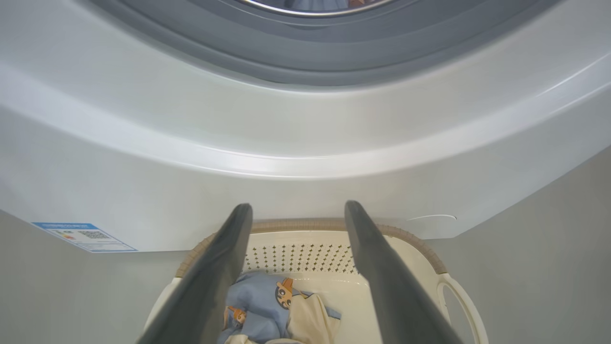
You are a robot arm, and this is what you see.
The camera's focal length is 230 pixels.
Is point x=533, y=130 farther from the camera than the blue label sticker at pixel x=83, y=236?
no
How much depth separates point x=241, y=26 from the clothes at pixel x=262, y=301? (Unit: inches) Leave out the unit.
5.8
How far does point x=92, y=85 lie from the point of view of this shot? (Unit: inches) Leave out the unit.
4.9
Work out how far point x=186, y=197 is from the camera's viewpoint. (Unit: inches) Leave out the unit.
8.3
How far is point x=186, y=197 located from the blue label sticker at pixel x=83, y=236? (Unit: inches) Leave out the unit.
7.5
